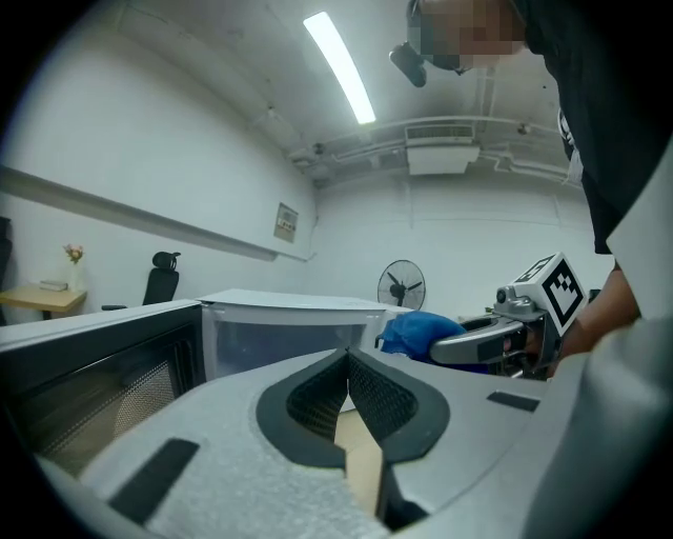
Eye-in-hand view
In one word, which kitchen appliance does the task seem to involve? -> Microwave
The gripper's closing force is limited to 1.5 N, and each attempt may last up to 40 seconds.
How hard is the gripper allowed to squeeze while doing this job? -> Its closing force is limited to 1.5 N.
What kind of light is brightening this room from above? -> A long white ceiling light
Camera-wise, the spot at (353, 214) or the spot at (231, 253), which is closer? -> The spot at (231, 253).
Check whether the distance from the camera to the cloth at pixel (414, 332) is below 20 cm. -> Yes.
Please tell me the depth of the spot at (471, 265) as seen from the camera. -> 183 cm.
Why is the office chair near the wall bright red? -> The office chair near the wall is actually black, not red.
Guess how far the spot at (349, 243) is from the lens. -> 265 cm.
